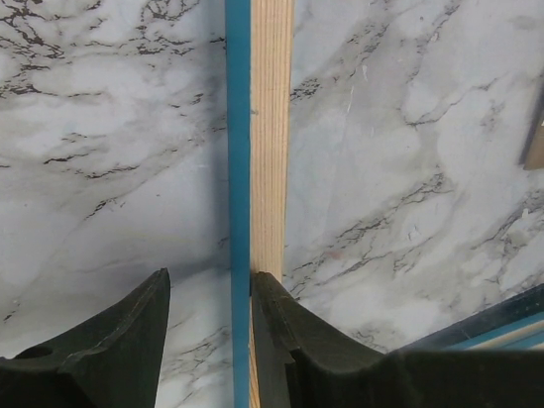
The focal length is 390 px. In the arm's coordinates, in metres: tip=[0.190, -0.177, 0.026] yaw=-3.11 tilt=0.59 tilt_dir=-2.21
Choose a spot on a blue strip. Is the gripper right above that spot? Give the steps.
Blue strip: at (239, 223)
Going straight down, the gripper lands at: (199, 264)
Gap right in the picture ~ 0.013 m
Gap up in the picture ~ 0.021 m
Picture right, in the arm's axes = (cos(yaw), sin(yaw)) = (cos(-3.11), sin(-3.11)) = (-1.000, -0.032)
Picture up, in the arm's axes = (-sin(yaw), cos(yaw)) = (0.032, -1.000)
Move = gap right * picture right + gap up * picture up = 0.013 * (-1.000, -0.032) + 0.021 * (0.032, -1.000) = (-0.012, -0.021) m
Goal = tip + move = (0.190, -0.177) + (-0.012, -0.021) = (0.178, -0.198) m
Distance to move = sqrt((-0.012)**2 + (-0.021)**2) = 0.024 m
Lined up (within 0.02 m)? 0.024 >= 0.02, so no
